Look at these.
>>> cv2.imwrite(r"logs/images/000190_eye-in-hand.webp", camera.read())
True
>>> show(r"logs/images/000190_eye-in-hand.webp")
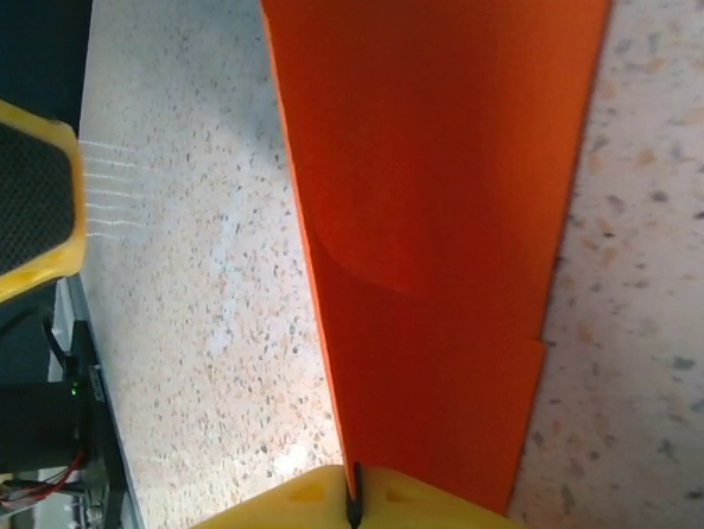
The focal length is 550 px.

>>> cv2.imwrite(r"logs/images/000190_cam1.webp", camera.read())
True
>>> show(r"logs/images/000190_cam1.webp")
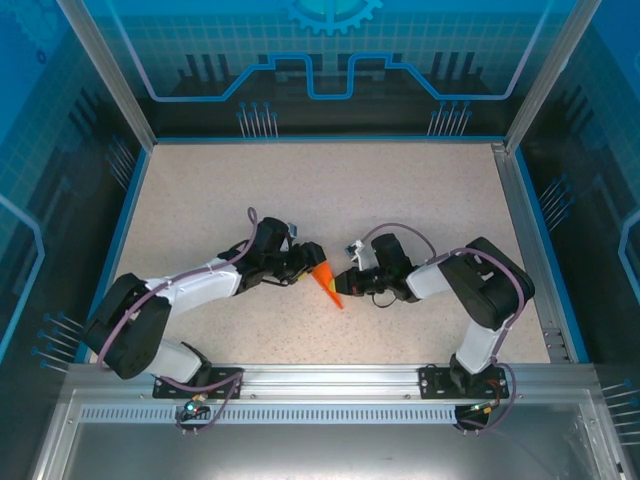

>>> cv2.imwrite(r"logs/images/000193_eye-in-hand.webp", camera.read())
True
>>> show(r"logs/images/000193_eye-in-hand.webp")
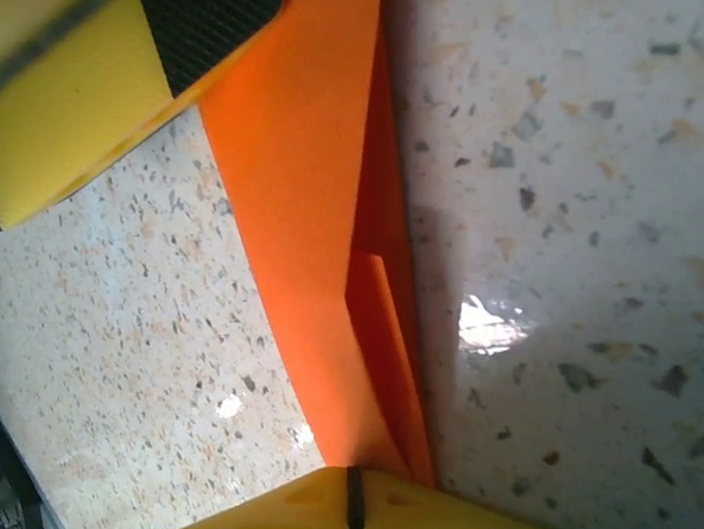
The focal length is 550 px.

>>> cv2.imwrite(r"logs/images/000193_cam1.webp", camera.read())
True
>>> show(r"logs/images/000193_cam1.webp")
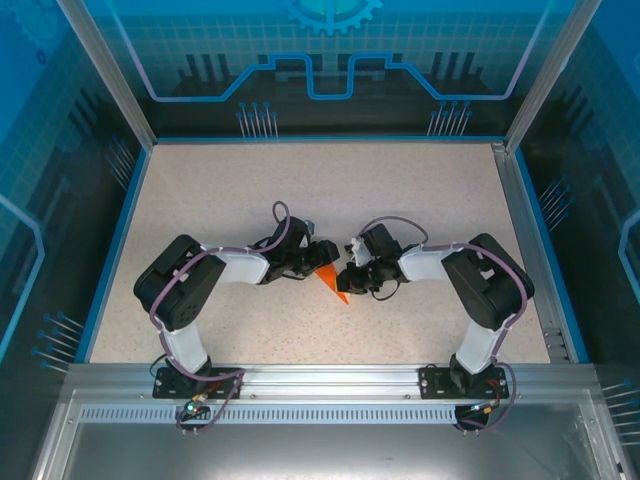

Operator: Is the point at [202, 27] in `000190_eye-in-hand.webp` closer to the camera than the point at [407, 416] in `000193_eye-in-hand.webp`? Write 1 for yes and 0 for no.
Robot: 0
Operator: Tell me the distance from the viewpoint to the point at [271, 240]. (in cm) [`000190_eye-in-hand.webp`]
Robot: 17.5 cm
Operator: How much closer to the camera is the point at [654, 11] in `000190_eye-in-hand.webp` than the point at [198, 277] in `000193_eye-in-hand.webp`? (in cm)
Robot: 4.3 cm
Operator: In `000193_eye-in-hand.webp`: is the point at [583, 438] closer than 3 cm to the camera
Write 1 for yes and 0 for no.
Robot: 0
